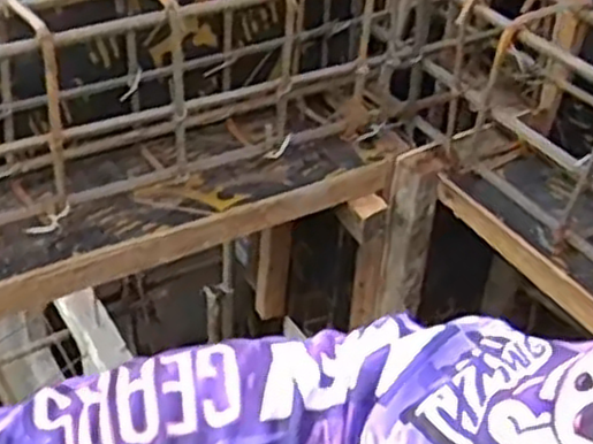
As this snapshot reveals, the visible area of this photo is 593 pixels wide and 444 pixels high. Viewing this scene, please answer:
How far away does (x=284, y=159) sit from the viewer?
1217mm

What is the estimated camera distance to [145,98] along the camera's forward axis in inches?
47.15

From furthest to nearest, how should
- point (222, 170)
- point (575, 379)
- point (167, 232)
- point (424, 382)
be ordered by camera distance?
point (222, 170) > point (167, 232) > point (424, 382) > point (575, 379)

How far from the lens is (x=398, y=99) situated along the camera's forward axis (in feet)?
4.319

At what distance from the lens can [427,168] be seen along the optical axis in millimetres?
1250

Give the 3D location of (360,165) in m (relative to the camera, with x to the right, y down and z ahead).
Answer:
(0.095, -0.084, 1.266)

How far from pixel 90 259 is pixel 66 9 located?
31.9 cm

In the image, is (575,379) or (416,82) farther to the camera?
(416,82)

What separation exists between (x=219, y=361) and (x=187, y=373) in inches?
0.52

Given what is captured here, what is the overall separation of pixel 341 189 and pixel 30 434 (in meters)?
0.954

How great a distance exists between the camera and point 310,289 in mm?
1831

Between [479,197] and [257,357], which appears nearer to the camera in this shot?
[257,357]

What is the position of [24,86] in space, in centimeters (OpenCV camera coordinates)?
(-34.6, -17.2, 108.7)

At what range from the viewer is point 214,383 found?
0.302 meters

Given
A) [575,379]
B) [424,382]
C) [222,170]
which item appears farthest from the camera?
[222,170]

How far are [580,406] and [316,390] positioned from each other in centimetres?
9.7

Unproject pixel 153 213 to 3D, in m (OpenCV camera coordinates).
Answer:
(-0.188, -0.012, 1.129)

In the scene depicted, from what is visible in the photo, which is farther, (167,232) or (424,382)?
(167,232)

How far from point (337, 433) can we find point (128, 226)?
2.750 feet

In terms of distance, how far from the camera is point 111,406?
0.295m

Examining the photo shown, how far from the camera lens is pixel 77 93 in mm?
1139

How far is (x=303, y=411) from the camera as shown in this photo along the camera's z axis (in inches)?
11.62

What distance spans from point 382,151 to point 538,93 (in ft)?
0.953
